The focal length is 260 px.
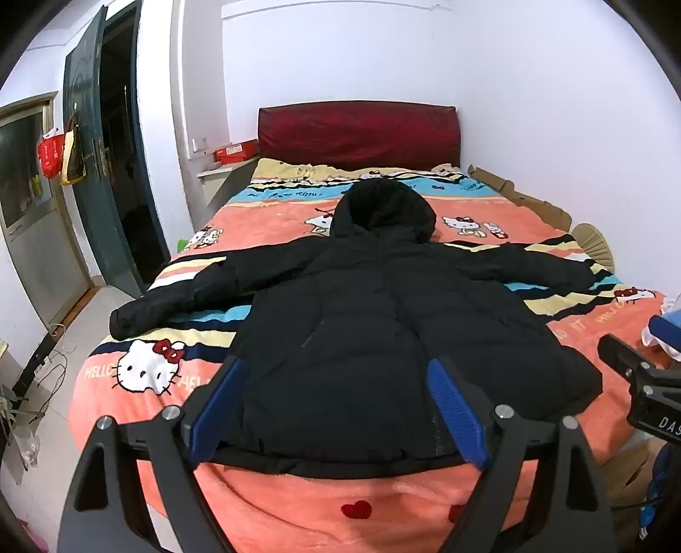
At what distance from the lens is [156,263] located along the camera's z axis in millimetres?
1624

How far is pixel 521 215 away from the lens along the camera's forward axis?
0.925m

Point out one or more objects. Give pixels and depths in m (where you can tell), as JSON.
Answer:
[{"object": "open door", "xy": [98, 170]}, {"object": "dark red headboard", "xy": [358, 132], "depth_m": 1.569}, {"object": "black hooded puffer jacket", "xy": [366, 323], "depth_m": 0.363}, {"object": "orange cartoon-cat blanket", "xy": [264, 502], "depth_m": 0.207}]

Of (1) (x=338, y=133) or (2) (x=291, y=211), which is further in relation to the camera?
(1) (x=338, y=133)

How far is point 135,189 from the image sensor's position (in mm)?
1514

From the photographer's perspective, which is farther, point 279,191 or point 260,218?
point 279,191

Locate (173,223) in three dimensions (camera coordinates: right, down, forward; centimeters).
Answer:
(-99.0, -38.3, 134.1)

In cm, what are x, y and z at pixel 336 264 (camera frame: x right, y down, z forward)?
(0.1, -5.1, 59.7)

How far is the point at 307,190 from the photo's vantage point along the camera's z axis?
4.485 ft

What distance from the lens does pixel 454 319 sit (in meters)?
0.367

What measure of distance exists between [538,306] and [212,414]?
1.952 ft

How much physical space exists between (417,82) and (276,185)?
1344 millimetres

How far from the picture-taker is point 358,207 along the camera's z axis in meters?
0.744

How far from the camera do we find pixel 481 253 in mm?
578

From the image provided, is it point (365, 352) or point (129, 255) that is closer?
point (365, 352)

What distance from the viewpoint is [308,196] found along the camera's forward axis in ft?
4.133

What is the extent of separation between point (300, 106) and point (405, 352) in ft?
6.018

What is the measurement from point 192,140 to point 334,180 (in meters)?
0.910
